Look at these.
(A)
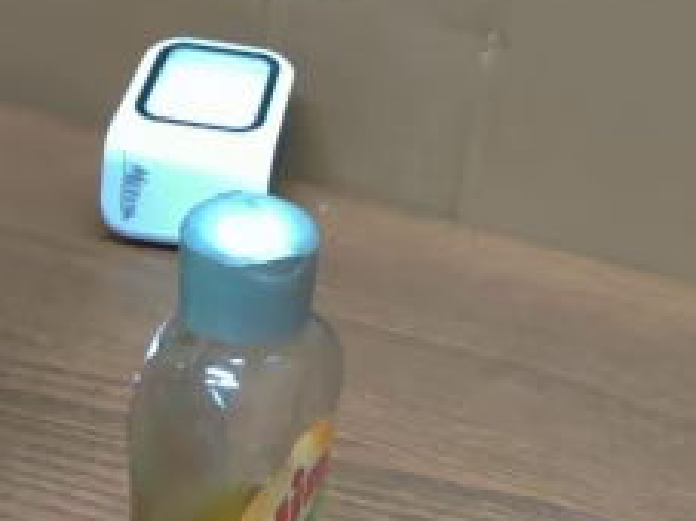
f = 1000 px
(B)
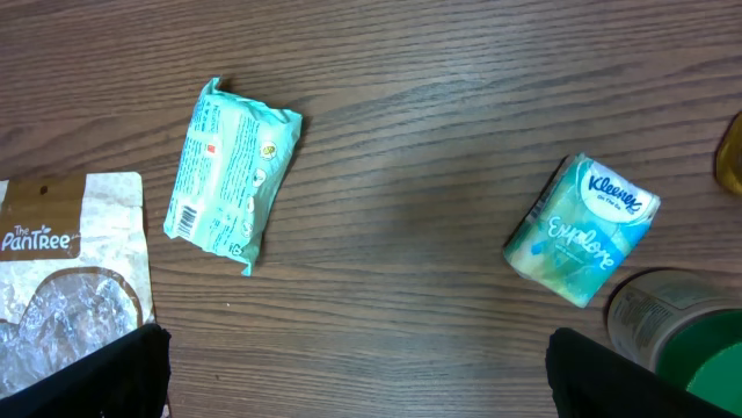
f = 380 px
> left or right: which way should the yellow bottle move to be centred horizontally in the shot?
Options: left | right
left
